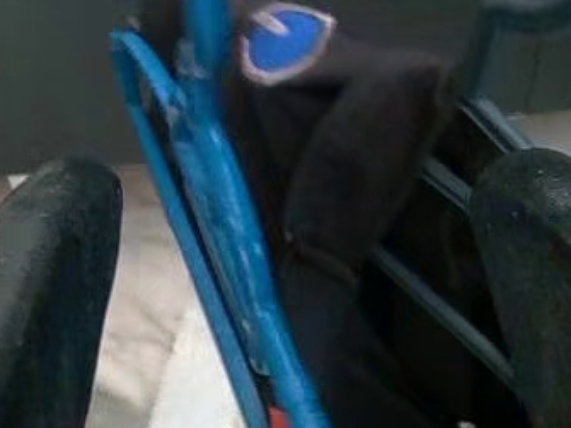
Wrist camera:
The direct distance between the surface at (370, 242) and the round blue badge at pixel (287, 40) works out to 7.5cm.
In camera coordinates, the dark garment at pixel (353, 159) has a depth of 22.0cm.
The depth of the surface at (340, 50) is 22.3cm.
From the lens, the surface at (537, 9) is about 16.9cm away.
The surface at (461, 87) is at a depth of 19.8cm.
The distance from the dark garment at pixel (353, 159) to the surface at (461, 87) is 4.1cm.
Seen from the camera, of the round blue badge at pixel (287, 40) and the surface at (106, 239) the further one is the round blue badge at pixel (287, 40).
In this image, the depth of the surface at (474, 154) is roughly 20.3cm.
